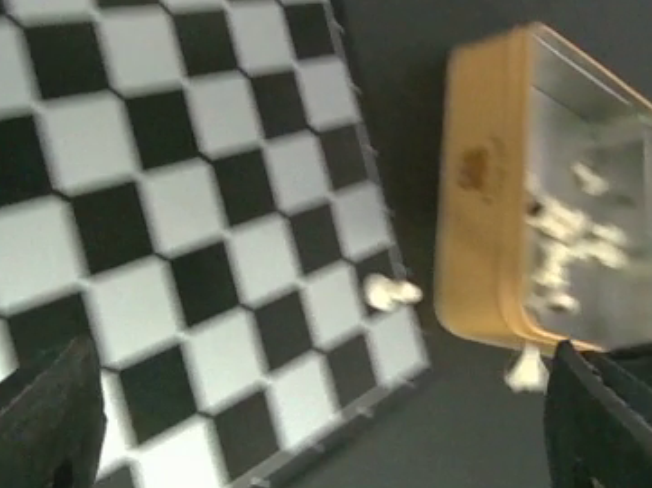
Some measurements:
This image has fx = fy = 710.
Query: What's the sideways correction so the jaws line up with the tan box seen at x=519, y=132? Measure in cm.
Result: right by 10.3 centimetres
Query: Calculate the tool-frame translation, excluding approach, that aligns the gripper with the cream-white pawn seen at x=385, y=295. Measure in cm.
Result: right by 2.7 centimetres, then down by 14.2 centimetres
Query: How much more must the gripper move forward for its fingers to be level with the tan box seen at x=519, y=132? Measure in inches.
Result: about 11.1 inches
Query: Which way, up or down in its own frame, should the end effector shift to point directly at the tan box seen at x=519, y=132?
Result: down
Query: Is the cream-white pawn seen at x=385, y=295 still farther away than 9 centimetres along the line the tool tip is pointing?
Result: yep
